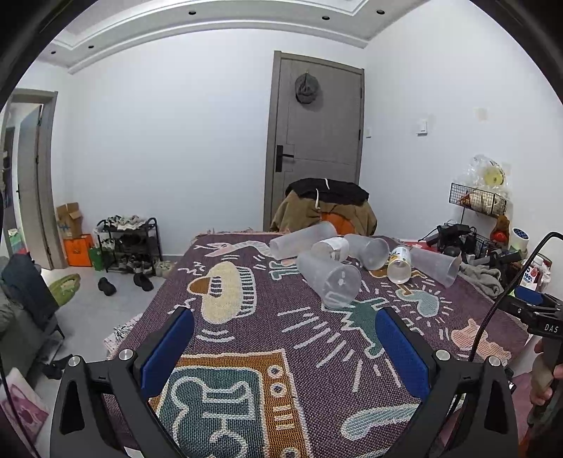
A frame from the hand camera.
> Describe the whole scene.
A table covered with a dark, patterned cloth stands in a white-walled room, with several translucent and white cups lying and standing towards its far side. Behind it are a chair with clothing draped over it and a closed grey door with a hat hanging on it. A shoe rack and an open doorway are on the left, while a wire basket and assorted items are on the right, where a hand holds a black device.
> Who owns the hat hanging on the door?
The photo can't show who owns the hat.
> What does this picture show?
It shows a gripper's view of a cloth-covered table with a group of plastic and paper-like cups on it, in a room with white walls and a grey door.
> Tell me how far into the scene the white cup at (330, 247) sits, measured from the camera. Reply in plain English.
The distance between the lens and the white cup at (330, 247) is 50.2 centimeters.
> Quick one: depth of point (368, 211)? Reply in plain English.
In this image, the depth of point (368, 211) is roughly 119.5 centimeters.
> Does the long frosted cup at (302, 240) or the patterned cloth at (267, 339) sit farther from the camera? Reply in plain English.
Between the long frosted cup at (302, 240) and the patterned cloth at (267, 339), the object deeper in the scene is the long frosted cup.
